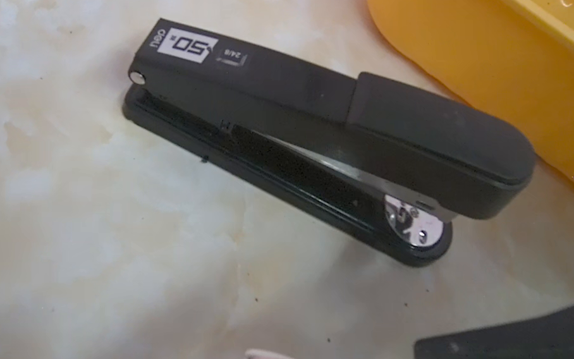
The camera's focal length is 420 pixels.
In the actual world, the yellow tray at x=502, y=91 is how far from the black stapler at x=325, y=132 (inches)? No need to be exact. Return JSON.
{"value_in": 5}
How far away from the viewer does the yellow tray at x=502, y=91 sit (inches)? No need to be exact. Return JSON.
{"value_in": 9}
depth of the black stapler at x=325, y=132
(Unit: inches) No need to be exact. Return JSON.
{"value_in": 6}
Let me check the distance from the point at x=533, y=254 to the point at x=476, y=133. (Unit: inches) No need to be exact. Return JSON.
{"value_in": 4}
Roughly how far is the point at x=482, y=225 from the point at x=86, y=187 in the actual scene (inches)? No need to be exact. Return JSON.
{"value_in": 7}
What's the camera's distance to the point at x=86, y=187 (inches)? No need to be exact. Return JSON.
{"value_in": 6}
